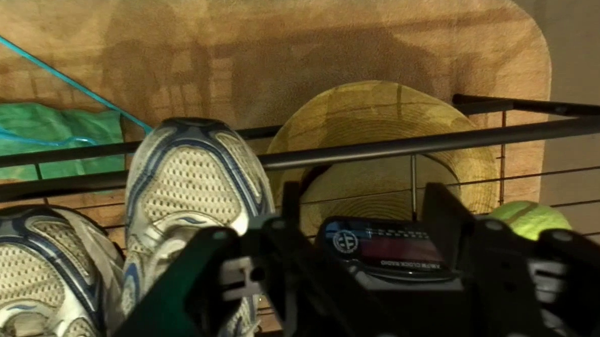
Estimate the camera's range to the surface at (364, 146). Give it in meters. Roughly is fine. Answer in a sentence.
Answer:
Looking through the camera, the surface at (364, 146) is about 0.29 meters away.
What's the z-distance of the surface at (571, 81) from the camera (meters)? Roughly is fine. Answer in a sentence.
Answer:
Relative to the camera, the surface at (571, 81) sits at a depth of 0.83 meters.
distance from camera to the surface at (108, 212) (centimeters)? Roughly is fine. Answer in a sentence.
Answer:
From the viewpoint of this photo, the surface at (108, 212) is 60 centimeters away.
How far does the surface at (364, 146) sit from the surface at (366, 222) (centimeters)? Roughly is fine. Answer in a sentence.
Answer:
Measured in 3D, the distance from the surface at (366, 222) to the surface at (364, 146) is 6 centimeters.
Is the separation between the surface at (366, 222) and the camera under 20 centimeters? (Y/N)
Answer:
N
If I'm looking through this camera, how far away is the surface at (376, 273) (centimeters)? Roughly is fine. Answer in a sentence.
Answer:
The camera is separated from the surface at (376, 273) by 27 centimeters.
